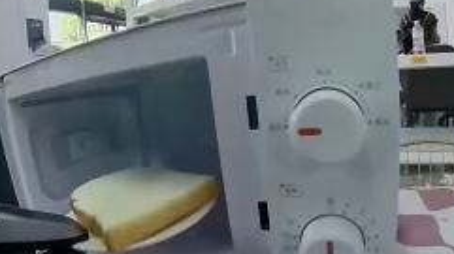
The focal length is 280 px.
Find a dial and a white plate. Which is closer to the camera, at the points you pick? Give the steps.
Dial: at (328, 127), depth ≈ 13.2 cm
White plate: at (89, 247), depth ≈ 18.4 cm
Comparison: 13.2 < 18.4
Closer to the camera: dial
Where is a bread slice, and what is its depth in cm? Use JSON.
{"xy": [123, 207], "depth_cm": 20.9}
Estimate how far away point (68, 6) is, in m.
4.065
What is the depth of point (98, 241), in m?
0.188
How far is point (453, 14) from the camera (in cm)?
349.6
